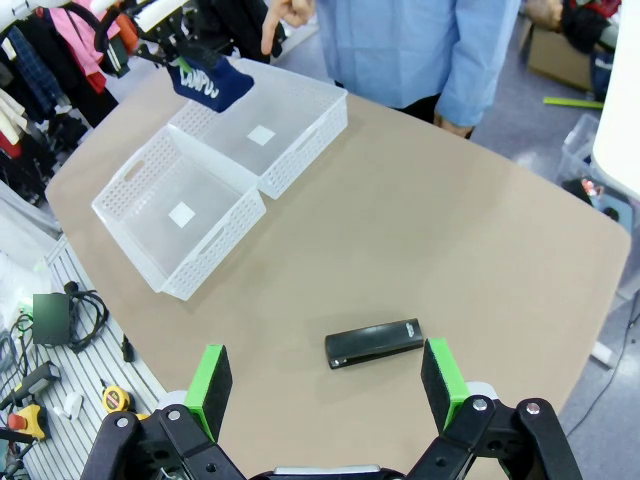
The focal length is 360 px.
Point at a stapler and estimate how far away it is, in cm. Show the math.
Position in the image: (375, 343)
Endpoints: (326, 353), (420, 330)
Apparent size = √((420 - 326)² + (353 - 330)²) = 97 px
Actual size ≈ 11.2 cm
Distance from the camera = focal length · actual size / apparent size = 360 · 11.2 / 97 = 41.6 cm
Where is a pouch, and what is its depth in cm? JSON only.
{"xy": [211, 82], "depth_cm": 46.8}
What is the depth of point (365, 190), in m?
0.547
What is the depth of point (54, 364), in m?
0.685
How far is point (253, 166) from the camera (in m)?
0.623
